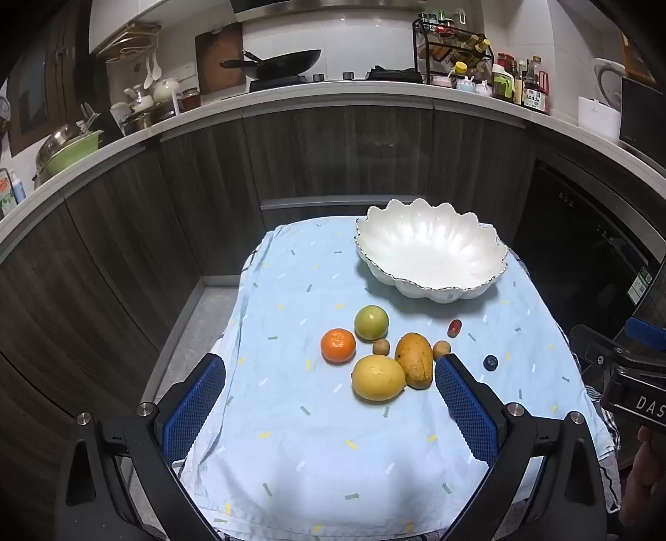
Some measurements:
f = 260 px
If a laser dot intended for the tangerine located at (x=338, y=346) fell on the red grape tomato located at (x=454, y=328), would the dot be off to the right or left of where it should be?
Right

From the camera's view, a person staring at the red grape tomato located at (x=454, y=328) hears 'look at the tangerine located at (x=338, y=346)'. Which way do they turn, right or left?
Left

